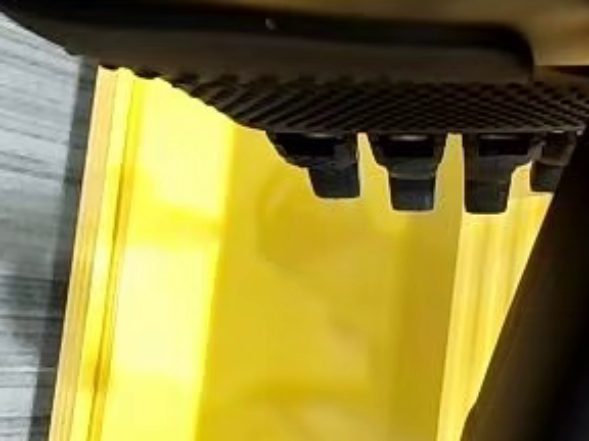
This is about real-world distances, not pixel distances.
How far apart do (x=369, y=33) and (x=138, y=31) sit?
0.93 inches

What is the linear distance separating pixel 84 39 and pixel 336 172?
0.308 feet

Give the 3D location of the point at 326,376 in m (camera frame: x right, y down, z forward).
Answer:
(0.033, 0.159, 0.638)

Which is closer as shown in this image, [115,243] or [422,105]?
[422,105]

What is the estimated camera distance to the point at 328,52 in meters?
0.070

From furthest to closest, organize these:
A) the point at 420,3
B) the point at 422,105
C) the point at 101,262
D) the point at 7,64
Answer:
the point at 7,64 > the point at 101,262 > the point at 422,105 > the point at 420,3

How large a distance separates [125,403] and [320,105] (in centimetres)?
48.3

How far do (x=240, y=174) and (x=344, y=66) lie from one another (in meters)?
0.510

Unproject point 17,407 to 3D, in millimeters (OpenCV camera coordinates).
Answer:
(-259, 185, 693)

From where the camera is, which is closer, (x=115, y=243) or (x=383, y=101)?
(x=383, y=101)

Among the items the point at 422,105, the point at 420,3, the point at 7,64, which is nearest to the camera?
the point at 420,3

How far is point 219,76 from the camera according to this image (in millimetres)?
86

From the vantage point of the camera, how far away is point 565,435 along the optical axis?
0.211ft

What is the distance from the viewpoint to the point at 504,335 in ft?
0.245

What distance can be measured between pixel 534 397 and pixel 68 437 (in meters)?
0.515

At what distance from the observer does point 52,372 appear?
0.709 m

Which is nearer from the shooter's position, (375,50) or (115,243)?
(375,50)

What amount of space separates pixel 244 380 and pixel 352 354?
0.126 m

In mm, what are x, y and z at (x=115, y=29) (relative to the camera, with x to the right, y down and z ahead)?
(-17, -19, 71)

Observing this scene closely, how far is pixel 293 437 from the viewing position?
0.617 m

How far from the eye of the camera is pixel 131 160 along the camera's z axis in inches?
21.05

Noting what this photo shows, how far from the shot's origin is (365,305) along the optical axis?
0.665 m

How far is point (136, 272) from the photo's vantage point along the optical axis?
0.534 m
